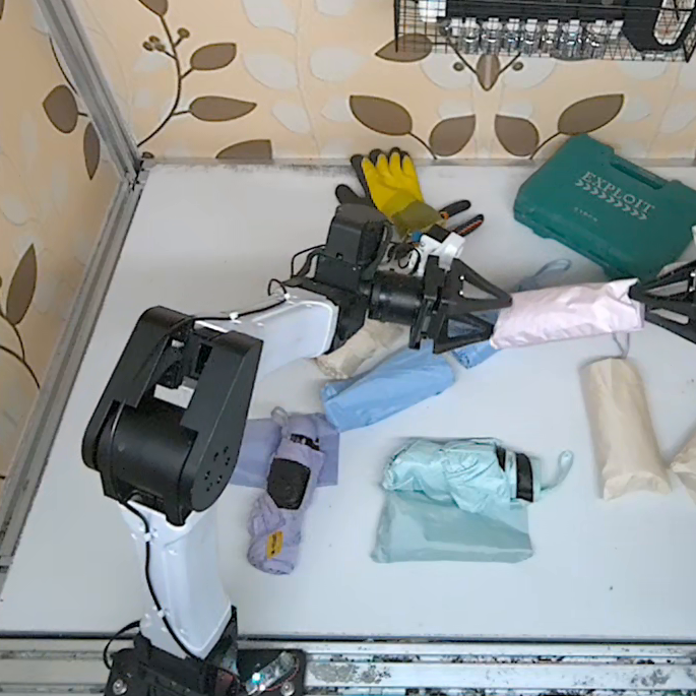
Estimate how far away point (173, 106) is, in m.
1.184
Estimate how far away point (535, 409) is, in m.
0.951
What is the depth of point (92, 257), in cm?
117.5
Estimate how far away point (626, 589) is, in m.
0.823
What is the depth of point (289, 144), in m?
1.244
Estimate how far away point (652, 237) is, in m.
1.088
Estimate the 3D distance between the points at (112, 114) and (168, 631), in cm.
81.9
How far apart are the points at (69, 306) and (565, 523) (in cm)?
76.9
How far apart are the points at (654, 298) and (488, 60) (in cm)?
50.1
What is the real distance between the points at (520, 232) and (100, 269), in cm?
65.1
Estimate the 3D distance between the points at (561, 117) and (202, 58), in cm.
55.8
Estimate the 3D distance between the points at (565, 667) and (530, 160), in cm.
75.2
